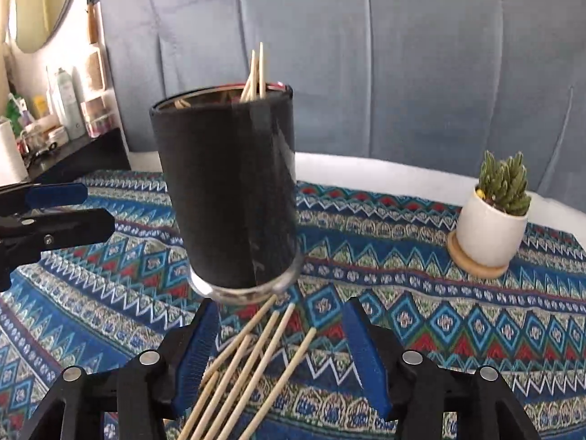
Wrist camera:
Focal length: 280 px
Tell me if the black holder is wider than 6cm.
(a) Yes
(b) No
(a) Yes
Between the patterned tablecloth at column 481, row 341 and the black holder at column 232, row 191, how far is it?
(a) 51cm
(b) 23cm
(b) 23cm
